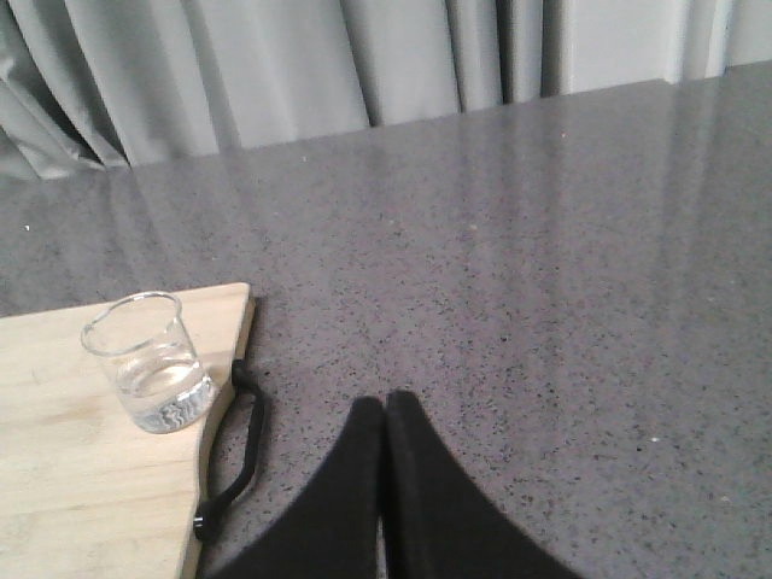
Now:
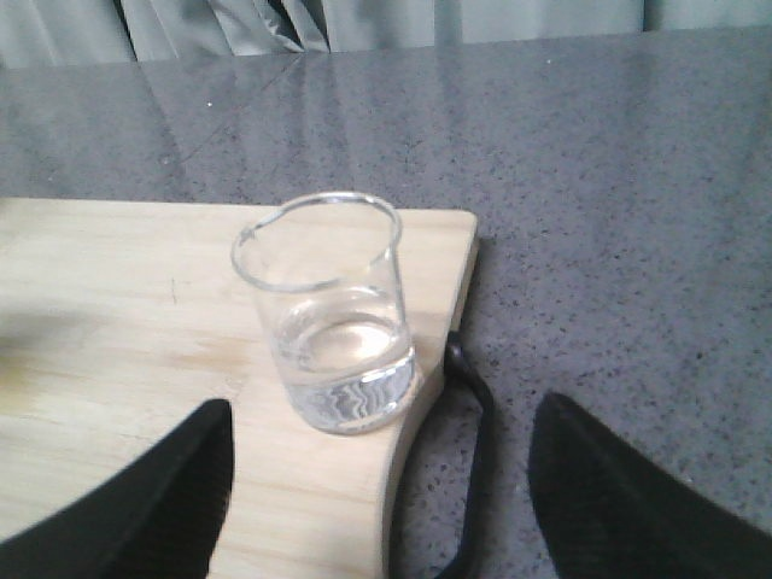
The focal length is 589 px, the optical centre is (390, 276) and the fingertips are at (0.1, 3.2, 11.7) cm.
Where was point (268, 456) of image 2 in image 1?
[125, 455]
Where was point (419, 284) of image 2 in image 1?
[210, 335]
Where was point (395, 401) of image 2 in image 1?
[200, 406]
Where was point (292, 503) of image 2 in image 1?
[144, 473]
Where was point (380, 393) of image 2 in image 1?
[189, 404]
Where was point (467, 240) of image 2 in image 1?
[243, 302]
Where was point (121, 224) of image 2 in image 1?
out of view
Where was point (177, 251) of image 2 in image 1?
[31, 350]
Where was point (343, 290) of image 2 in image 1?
[154, 348]
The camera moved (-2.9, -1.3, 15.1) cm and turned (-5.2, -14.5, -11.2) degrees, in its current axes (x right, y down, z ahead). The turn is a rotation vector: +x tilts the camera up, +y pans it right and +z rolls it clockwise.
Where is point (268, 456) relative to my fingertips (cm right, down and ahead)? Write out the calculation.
In image 1: (125, 455)
Lens distortion: small
With the camera's turn undone = (125, 455) rotated by (5.2, 14.5, 11.2) degrees = (270, 351)
Disparity in y = 351 - 456 = -105 px
Pixels from centre = 351 - 276 = 75 px
Depth = (focal length * move down - pixels from centre * move ahead) / disparity = (589 * (-1.3) - 75 * 15.1) / (-105) = (-765.7 - 1132.5) / (-105) = -1898.2 / (-105) = 18.1 cm
Right of the camera = (x - centre x) * depth / focal length = (268 - 390) * 18.1 / 589 = -3.7 cm
Down from the camera = (y - centre y) * depth / focal length = (456 - 276) * 18.1 / 589 = 5.5 cm
Offset = (right, down, depth) - fingertips = (-3.7, 5.5, 18.1) - (0.1, 3.2, 11.7) = (-3.8, 2.3, 6.4) cm
Would closing now pinch that exact spot? no
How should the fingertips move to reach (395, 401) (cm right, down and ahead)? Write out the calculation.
In image 1: (200, 406)
Lens distortion: small
With the camera's turn undone = (200, 406) rotated by (5.2, 14.5, 11.2) degrees = (341, 323)
Disparity in y = 323 - 401 = -78 px
Pixels from centre = 323 - 276 = 47 px
Depth = (focal length * move down - pixels from centre * move ahead) / disparity = (589 * (-1.3) - 47 * 15.1) / (-78) = (-765.7 - 709.7) / (-78) = -1475.4 / (-78) = 18.9 cm
Right of the camera = (x - centre x) * depth / focal length = (395 - 390) * 18.9 / 589 = 0.2 cm
Down from the camera = (y - centre y) * depth / focal length = (401 - 276) * 18.9 / 589 = 4.0 cm
Offset = (right, down, depth) - fingertips = (0.2, 4.0, 18.9) - (0.1, 3.2, 11.7) = (0.1, 0.8, 7.2) cm
Would closing now pinch that exact spot? no
